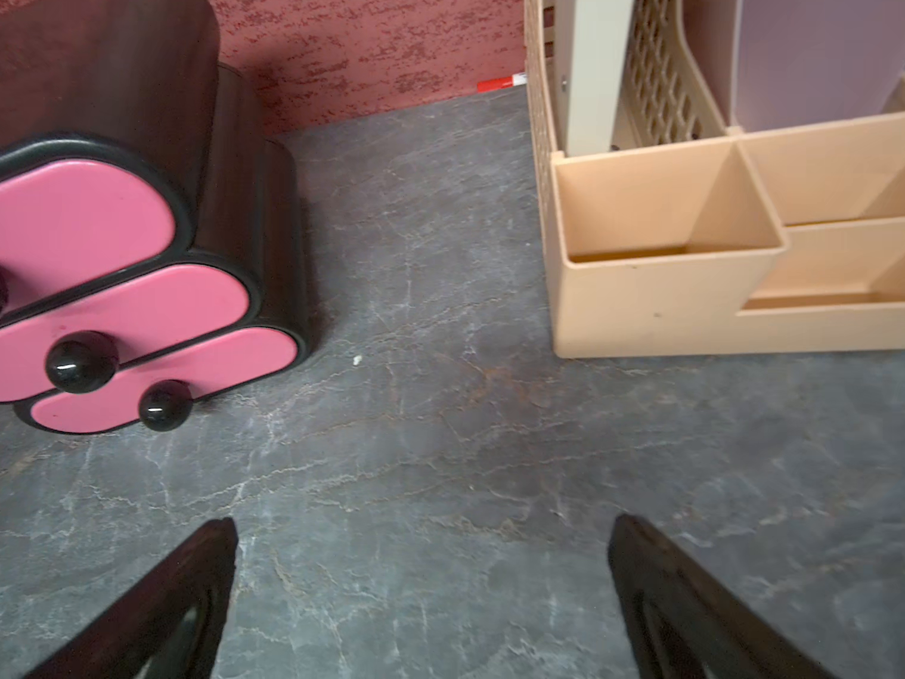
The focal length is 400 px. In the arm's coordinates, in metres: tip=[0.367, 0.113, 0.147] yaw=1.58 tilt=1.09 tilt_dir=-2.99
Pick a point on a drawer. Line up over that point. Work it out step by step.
Drawer: pixel (68, 149)
Where the gripper would land: (484, 582)
Offset right in the picture ≈ -0.125 m
Offset up in the picture ≈ 0.118 m
Picture right, in the arm's axes = (cos(yaw), sin(yaw)) = (cos(1.58), sin(1.58)) = (-0.009, 1.000)
Picture up, in the arm's axes = (-sin(yaw), cos(yaw)) = (-1.000, -0.009)
Move = offset right * picture right + offset up * picture up = -0.125 * (-0.009, 1.000) + 0.118 * (-1.000, -0.009) = (-0.117, -0.126) m
Target = tip + move = (0.367, 0.113) + (-0.117, -0.126) = (0.250, -0.013) m
Distance to move = sqrt((-0.117)^2 + (-0.126)^2) = 0.172 m
Already lined up (within 0.02 m)? 0.172 >= 0.02, so no
